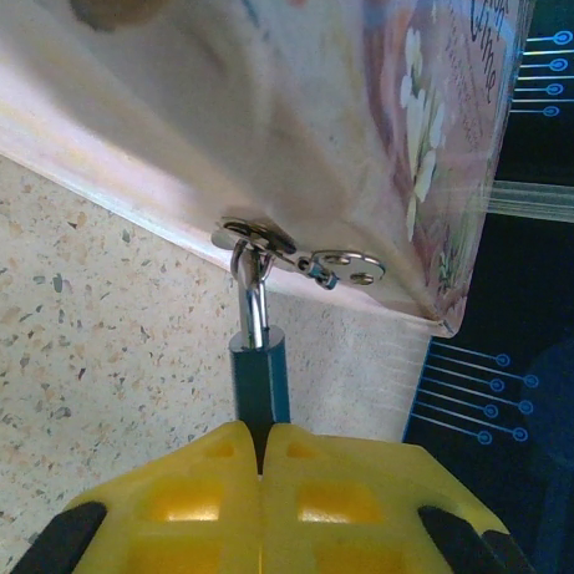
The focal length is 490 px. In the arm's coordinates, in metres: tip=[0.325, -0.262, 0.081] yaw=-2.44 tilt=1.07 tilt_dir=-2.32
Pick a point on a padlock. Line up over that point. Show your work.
Padlock: at (260, 369)
Spot straight below the gripper: (29, 360)
Error right in the image ~ 0.004 m
Error up in the image ~ 0.016 m
Image right, in the arm's axes = (cos(yaw), sin(yaw)) = (cos(-2.44), sin(-2.44)) = (-0.764, -0.645)
Image up, in the arm's axes = (-sin(yaw), cos(yaw)) = (0.645, -0.764)
Move = error right * image right + error up * image up = 0.004 * (-0.764, -0.645) + 0.016 * (0.645, -0.764) = (0.007, -0.015) m
Target = tip + move = (0.325, -0.262) + (0.007, -0.015) = (0.332, -0.277) m
Distance to move = sqrt(0.007**2 + (-0.015)**2) = 0.017 m
Lined up already (within 0.02 m)? 0.017 < 0.02, so yes
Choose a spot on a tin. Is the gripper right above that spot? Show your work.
Tin: at (229, 126)
Spot straight below the gripper: (29, 360)
Error right in the image ~ -0.014 m (as if seen from straight overhead; perspective puts the point's pixel right of the landing spot)
Error up in the image ~ 0.061 m
Image right, in the arm's axes = (cos(yaw), sin(yaw)) = (cos(-2.44), sin(-2.44)) = (-0.764, -0.645)
Image up, in the arm's axes = (-sin(yaw), cos(yaw)) = (0.645, -0.764)
Move = error right * image right + error up * image up = -0.014 * (-0.764, -0.645) + 0.061 * (0.645, -0.764) = (0.050, -0.038) m
Target = tip + move = (0.325, -0.262) + (0.050, -0.038) = (0.375, -0.300) m
Distance to move = sqrt(0.050**2 + (-0.038)**2) = 0.063 m
Lined up (within 0.02 m)? 0.063 >= 0.02, so no
